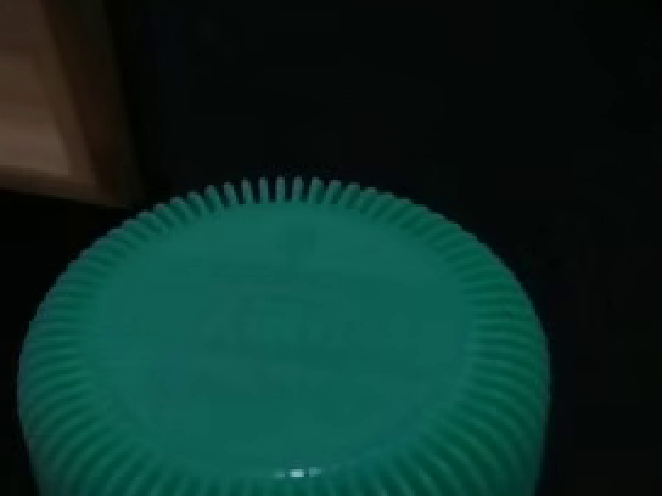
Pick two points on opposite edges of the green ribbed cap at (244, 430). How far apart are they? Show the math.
Real size ≈ 3.5 cm
Endpoints: (22, 417), (542, 448)
Size in the image = √((542 - 22)² + (448 - 417)²) = 521 px
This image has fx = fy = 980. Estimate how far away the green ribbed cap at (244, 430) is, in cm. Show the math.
Distance = focal length · real size / size in the image = 980 · 3.5 / 521 = 6.6 cm
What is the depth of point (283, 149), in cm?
64.4
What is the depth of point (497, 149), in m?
0.651
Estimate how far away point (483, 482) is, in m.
0.060
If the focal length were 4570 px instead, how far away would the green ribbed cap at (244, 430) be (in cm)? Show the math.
Distance = focal length · real size / size in the image = 4570 · 3.5 / 521 = 30.7 cm
